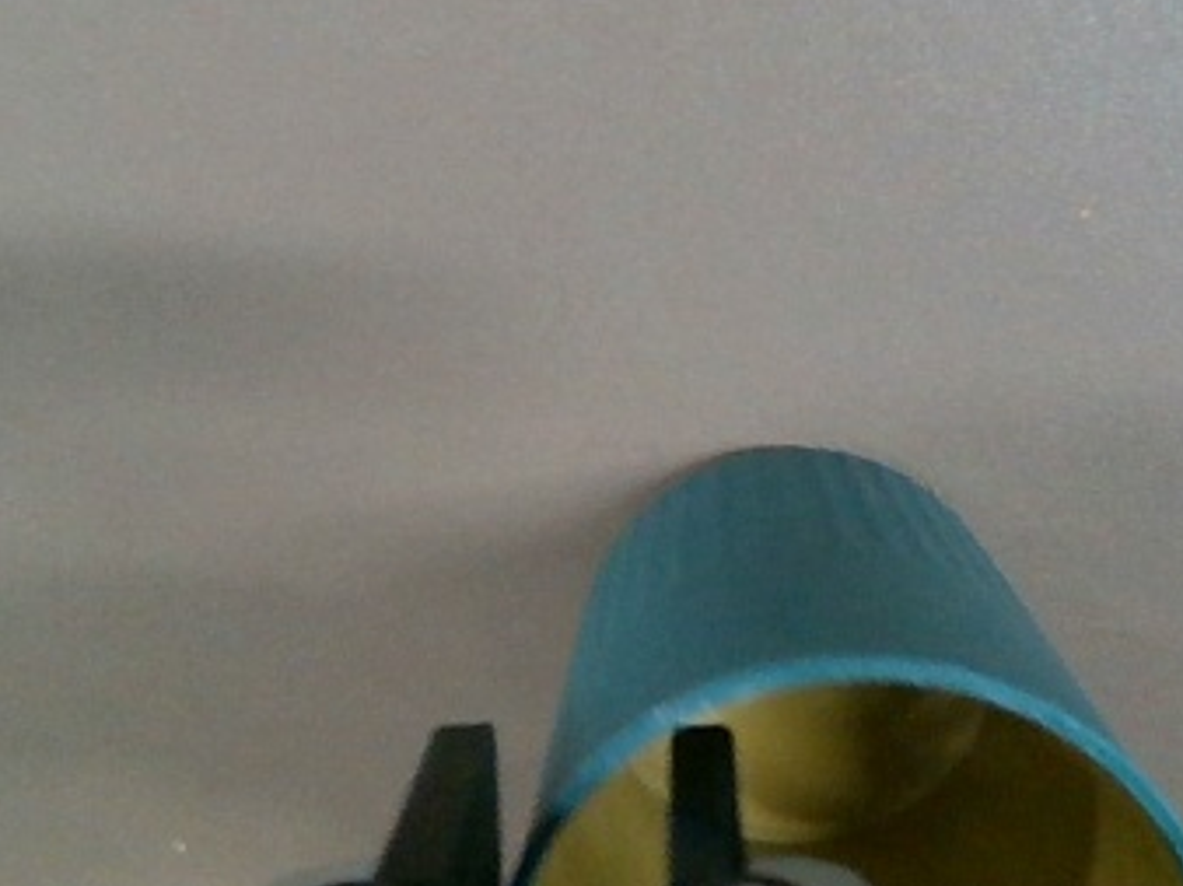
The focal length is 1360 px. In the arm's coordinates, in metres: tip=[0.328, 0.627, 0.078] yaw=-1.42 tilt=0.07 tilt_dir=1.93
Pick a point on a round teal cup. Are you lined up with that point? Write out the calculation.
Round teal cup: pixel (799, 600)
Going straight down, the gripper lands at: (584, 792)
Offset right in the picture ≈ 0.027 m
Offset up in the picture ≈ 0.022 m
Picture right, in the arm's axes = (cos(yaw), sin(yaw)) = (cos(-1.42), sin(-1.42)) = (0.150, -0.989)
Picture up, in the arm's axes = (-sin(yaw), cos(yaw)) = (0.989, 0.150)
Move = offset right × picture right + offset up × picture up = 0.027 × (0.150, -0.989) + 0.022 × (0.989, 0.150) = (0.026, -0.023) m
Goal = tip + move = (0.328, 0.627) + (0.026, -0.023) = (0.354, 0.604) m
Length of the move = √(0.026² + (-0.023)²) = 0.035 m
Lined up (within 0.02 m)? 0.035 ≥ 0.02, so no
